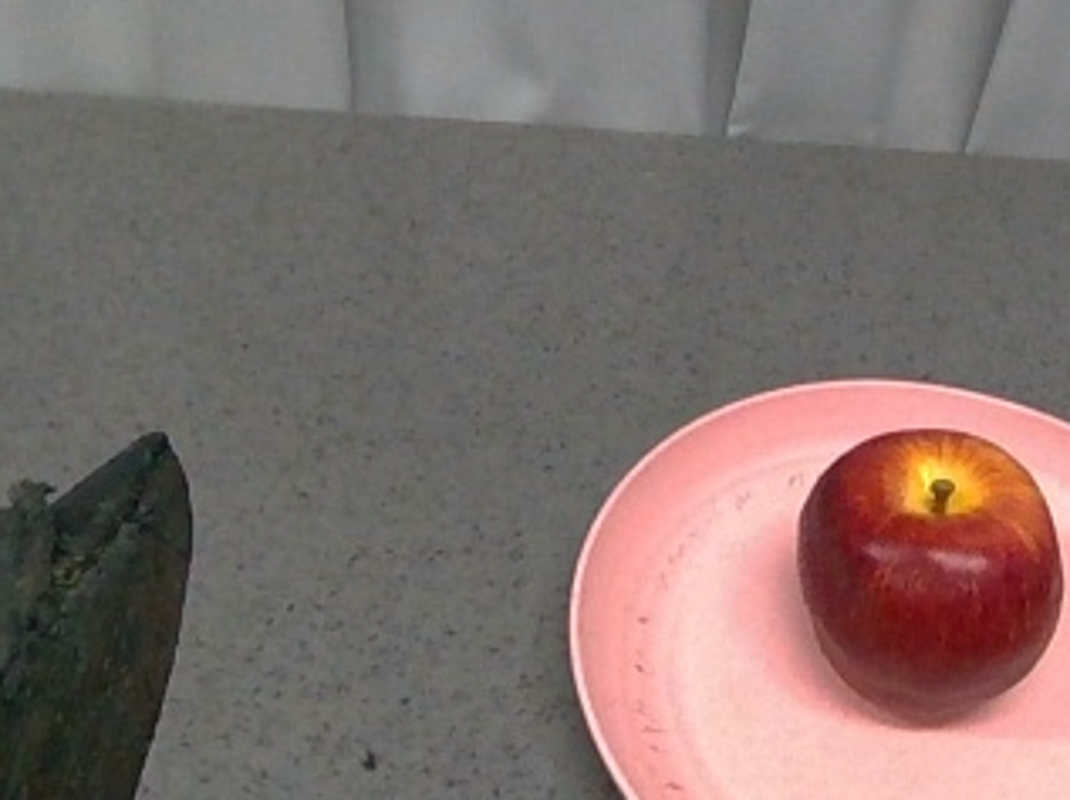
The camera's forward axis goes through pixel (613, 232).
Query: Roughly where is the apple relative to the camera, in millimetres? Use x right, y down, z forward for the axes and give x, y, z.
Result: (88, 94, 373)
